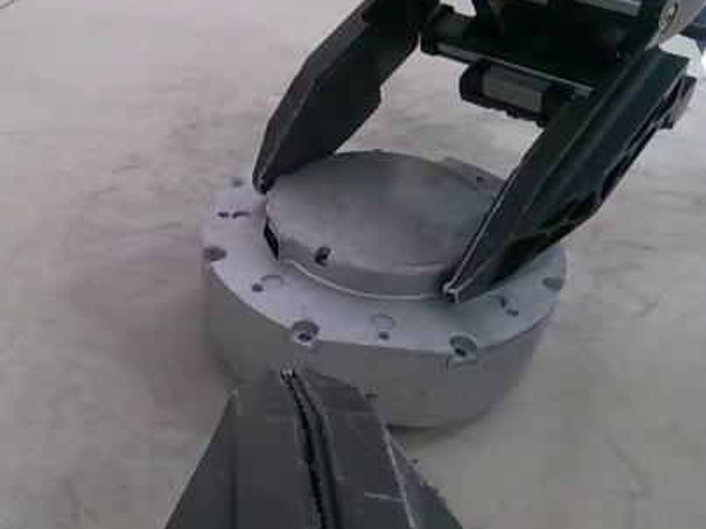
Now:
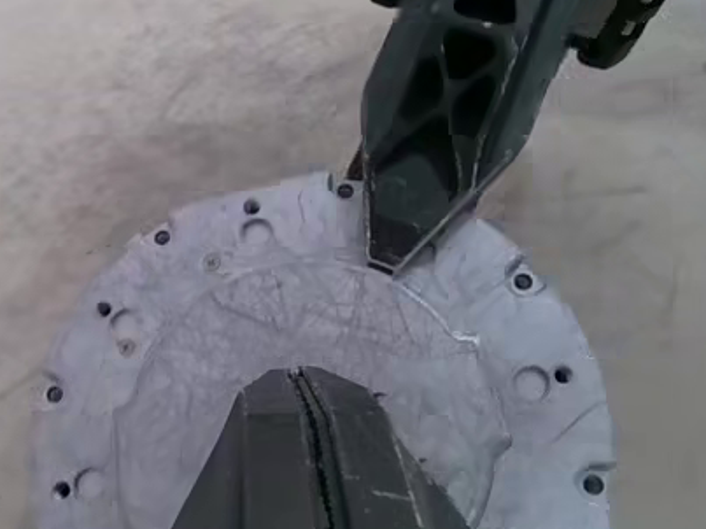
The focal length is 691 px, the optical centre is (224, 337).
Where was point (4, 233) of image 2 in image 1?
[172, 153]
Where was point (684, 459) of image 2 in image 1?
[649, 406]
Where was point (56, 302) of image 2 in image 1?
[199, 197]
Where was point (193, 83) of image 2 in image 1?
hidden
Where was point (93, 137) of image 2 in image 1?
[257, 120]
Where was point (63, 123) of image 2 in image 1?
[237, 107]
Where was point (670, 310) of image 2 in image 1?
[669, 329]
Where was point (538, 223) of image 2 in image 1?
[582, 253]
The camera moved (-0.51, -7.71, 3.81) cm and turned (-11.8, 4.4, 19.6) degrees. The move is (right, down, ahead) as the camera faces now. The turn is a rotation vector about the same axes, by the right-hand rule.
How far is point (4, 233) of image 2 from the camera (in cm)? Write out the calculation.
Same point in image 1: (172, 153)
Lens distortion: small
With the camera's turn undone = (172, 153) rotated by (11.8, -4.4, -19.6) degrees = (23, 30)
Parallax in y = 30 - 233 = -203 px
Pixels from centre = 30 - 337 = -307 px
Depth = (focal length * move down - pixels from centre * move ahead) / parallax = (691 * (-7.71) - (-307) * 3.81) / (-203) = (-5327.61 - (-1169.67)) / (-203) = -4157.94 / (-203) = 20.5 cm
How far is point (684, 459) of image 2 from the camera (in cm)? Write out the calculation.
Same point in image 1: (649, 406)
Lens distortion: too large to triangulate
Estimated depth ≈ 13.7 cm
